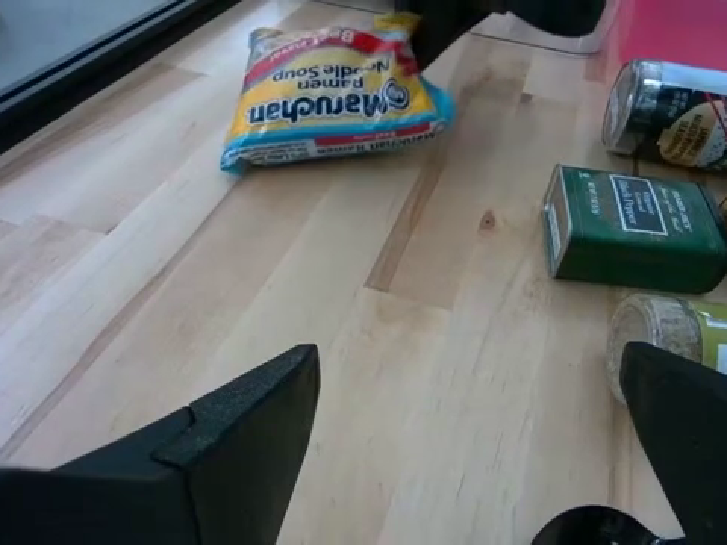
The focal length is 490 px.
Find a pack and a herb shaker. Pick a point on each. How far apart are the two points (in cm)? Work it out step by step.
Pack: at (340, 99), depth ≈ 27.6 cm
Herb shaker: at (692, 115), depth ≈ 28.6 cm
Gap across the image ≈ 20.6 cm
Depth gap = 28.6 - 27.6 = 1.0 cm
Distance = √(gap across the image² + depth gap²) = √(20.6² + 1.0²) = 20.6 cm
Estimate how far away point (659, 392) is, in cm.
9.2
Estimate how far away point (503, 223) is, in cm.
27.2
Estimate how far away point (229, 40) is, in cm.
39.3
